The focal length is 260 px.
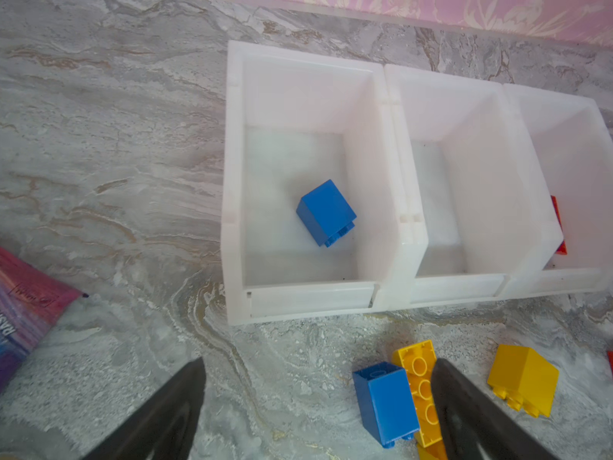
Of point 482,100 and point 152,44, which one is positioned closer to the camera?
point 482,100

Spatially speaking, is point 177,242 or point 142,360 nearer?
point 142,360

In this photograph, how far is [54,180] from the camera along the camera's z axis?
8.31 inches

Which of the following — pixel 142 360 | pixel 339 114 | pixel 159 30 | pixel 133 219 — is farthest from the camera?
pixel 159 30

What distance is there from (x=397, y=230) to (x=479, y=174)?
5.51 inches

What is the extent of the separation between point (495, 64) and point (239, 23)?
0.361 m

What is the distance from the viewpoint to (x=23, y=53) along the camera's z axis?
23.4 centimetres

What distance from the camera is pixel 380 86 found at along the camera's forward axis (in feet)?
0.646

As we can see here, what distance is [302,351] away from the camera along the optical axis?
0.211 metres

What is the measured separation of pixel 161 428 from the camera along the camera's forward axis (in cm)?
7.3

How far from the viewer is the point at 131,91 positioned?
0.244 m

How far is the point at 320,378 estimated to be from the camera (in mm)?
208

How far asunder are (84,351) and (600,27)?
834 millimetres

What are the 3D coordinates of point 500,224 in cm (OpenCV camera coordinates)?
(17.4, -0.5, 22.2)

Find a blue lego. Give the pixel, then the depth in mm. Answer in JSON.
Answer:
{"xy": [326, 212], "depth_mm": 209}

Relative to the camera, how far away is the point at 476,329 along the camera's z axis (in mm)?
245

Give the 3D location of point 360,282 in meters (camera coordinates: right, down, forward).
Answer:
(0.040, 0.036, 0.189)

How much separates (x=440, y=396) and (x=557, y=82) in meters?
0.529
